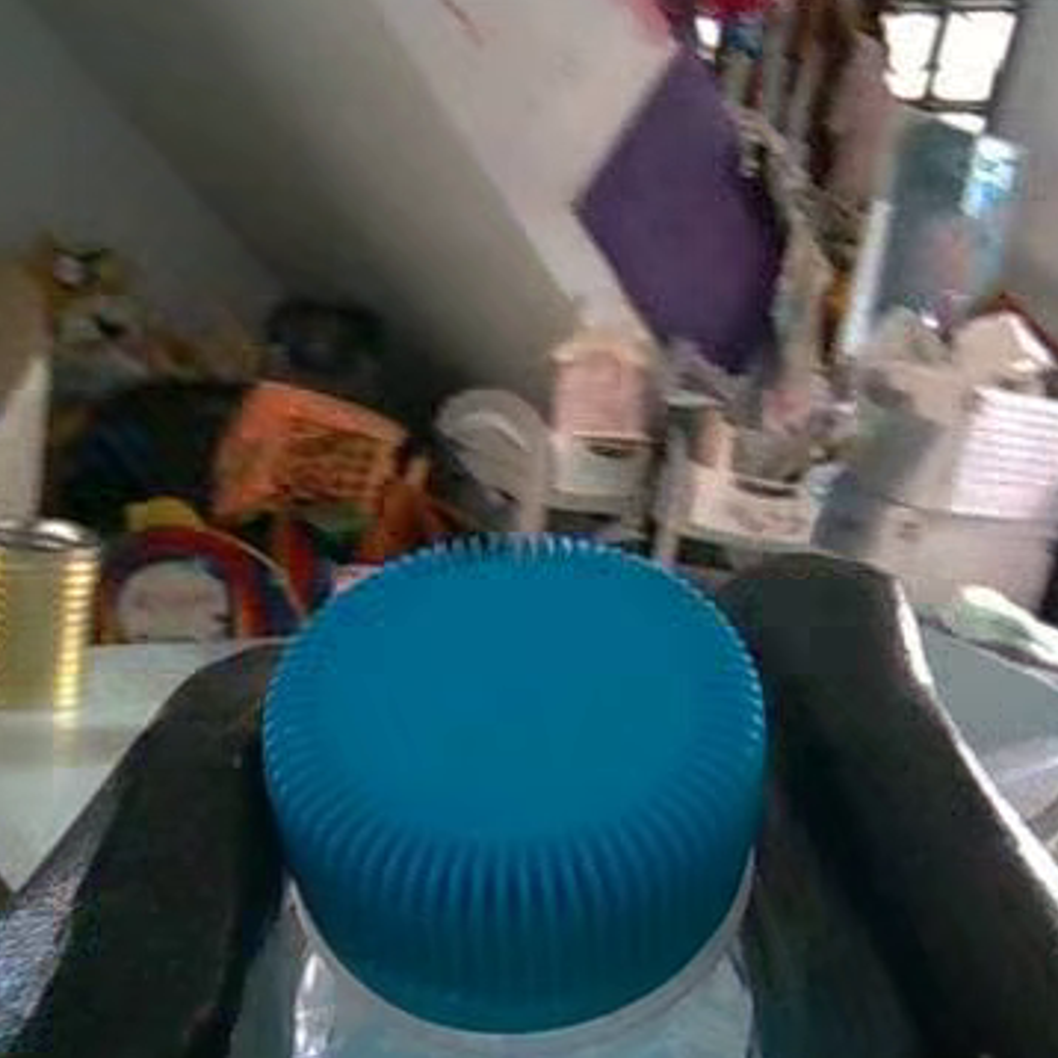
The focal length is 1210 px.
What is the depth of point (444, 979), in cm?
6.9
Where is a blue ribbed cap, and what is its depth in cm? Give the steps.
Position in the image: (521, 722)
Edges: (270, 786), (760, 786)
Apparent span = 760 − 270 = 490 px
True span ≈ 2.9 cm
Distance from the camera = focal length × true span / apparent span = 1210 × 2.9 / 490 = 7.2 cm
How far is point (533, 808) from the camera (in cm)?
6.8
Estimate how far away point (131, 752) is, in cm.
7.7
